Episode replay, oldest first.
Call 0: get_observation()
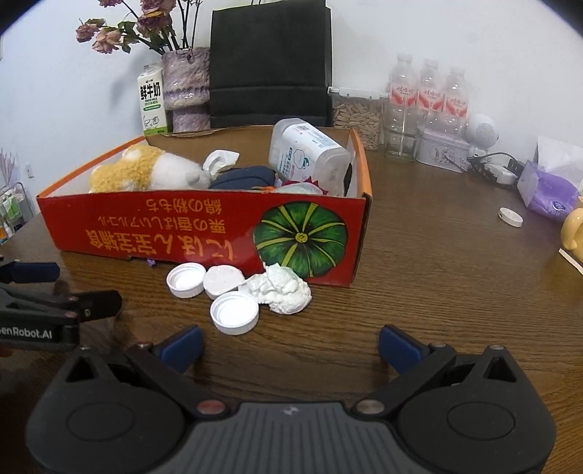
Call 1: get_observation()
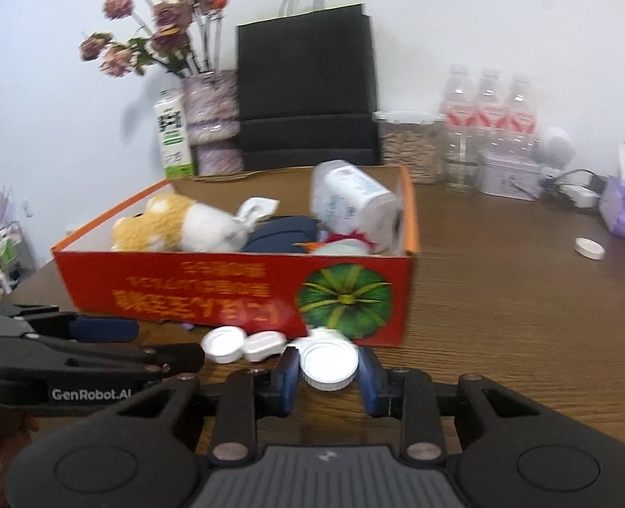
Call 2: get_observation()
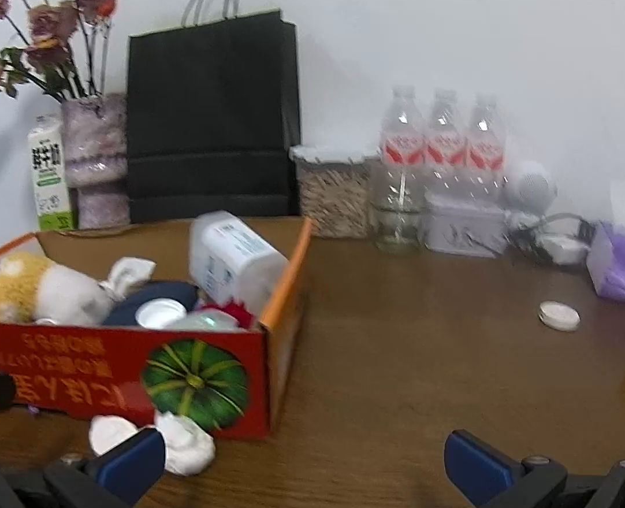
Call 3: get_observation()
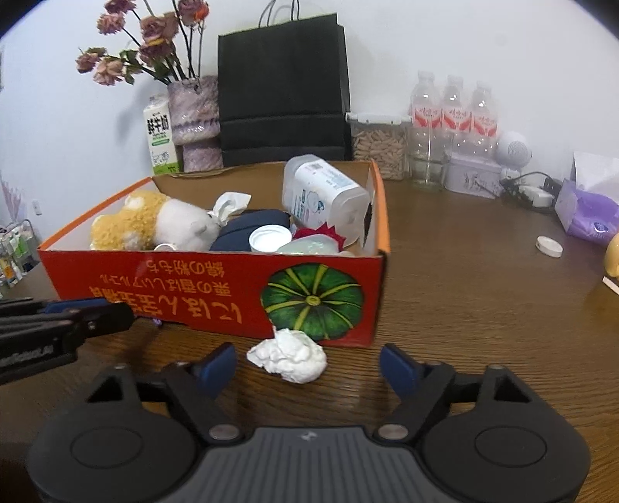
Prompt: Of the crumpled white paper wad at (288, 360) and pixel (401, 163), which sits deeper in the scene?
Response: pixel (401, 163)

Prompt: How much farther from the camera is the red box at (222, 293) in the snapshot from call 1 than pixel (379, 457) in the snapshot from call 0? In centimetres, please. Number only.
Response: 17.7

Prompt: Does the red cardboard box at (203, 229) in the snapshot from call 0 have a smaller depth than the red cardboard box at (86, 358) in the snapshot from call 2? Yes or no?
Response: Yes.

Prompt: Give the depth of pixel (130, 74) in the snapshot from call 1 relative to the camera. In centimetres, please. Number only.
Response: 72.6

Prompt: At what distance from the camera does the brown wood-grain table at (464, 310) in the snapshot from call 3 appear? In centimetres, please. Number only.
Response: 20.6

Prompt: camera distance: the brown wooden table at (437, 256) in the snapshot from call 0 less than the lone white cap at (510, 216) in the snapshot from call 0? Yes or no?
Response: Yes.

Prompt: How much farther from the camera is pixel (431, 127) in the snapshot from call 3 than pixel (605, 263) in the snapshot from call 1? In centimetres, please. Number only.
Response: 17.9

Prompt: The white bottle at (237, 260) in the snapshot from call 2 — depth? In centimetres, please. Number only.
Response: 30.6

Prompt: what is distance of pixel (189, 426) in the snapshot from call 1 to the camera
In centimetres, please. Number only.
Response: 7.1

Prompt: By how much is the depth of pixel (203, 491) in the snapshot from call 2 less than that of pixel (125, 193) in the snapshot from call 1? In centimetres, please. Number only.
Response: 73.5

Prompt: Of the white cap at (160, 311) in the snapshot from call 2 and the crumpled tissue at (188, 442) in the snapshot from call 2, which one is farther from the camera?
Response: white cap

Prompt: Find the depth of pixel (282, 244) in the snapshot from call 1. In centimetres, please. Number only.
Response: 27.3

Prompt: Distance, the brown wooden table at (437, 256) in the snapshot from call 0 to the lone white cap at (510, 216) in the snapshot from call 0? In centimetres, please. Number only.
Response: 19.4

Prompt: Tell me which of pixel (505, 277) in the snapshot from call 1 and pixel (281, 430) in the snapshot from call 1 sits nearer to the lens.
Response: pixel (281, 430) in the snapshot from call 1

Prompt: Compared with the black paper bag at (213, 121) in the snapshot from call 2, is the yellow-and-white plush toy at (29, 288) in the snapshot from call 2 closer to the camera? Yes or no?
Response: Yes.

